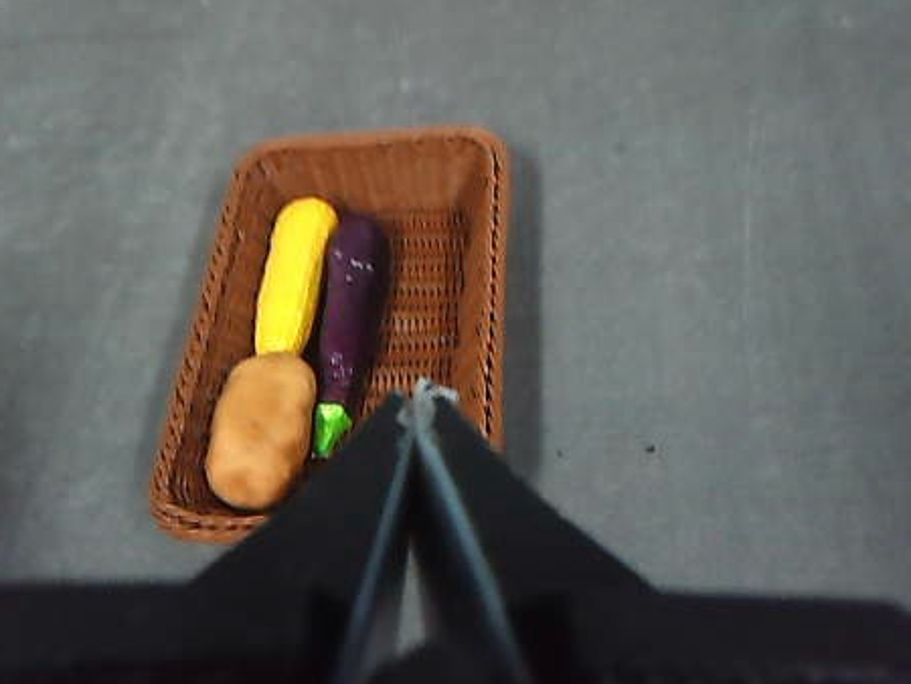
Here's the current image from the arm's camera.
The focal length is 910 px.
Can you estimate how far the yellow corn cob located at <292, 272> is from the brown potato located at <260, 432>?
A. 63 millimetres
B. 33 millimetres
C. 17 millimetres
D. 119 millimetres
D
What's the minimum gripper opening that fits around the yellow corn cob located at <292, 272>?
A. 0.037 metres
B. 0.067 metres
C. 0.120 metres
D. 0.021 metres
A
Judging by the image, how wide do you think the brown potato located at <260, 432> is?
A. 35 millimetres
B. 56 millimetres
B
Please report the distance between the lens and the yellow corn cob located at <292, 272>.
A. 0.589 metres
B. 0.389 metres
A
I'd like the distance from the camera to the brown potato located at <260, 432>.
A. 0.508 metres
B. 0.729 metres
A
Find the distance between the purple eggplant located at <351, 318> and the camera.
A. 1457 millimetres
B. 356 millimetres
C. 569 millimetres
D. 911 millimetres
C
